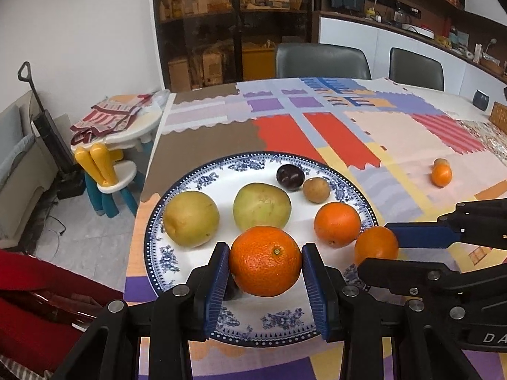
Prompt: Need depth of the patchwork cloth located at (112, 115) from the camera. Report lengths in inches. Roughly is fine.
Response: It's about 40 inches away.

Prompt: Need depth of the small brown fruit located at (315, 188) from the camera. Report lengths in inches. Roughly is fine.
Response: It's about 9 inches away.

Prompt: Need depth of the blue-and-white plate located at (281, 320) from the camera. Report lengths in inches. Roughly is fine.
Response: It's about 5 inches away.

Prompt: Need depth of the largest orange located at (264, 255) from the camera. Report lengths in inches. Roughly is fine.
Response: It's about 4 inches away.

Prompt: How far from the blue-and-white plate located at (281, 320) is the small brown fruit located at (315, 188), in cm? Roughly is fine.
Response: Around 13 centimetres, point to point.

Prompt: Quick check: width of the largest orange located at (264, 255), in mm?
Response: Around 36 millimetres across.

